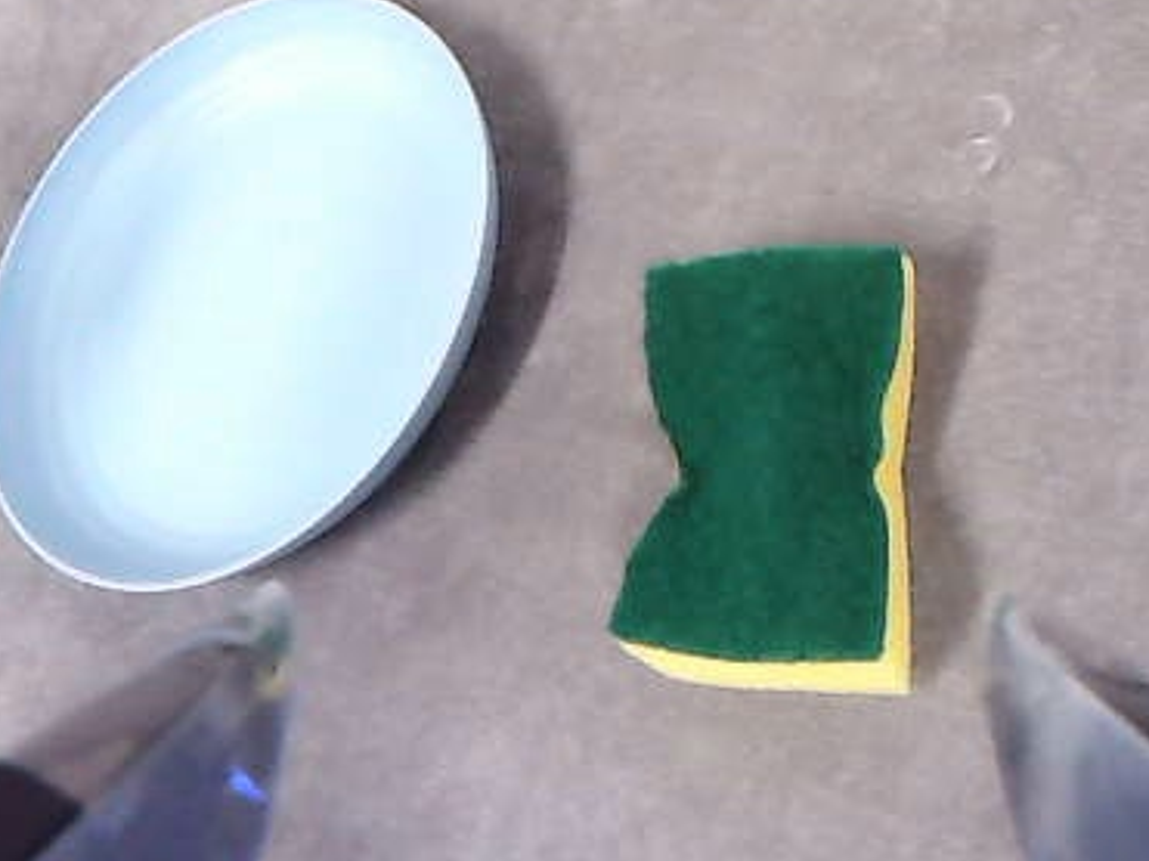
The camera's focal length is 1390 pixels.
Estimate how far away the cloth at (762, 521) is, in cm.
32.5
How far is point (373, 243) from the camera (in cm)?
43.8
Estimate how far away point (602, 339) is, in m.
0.40
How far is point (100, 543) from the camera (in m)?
0.42
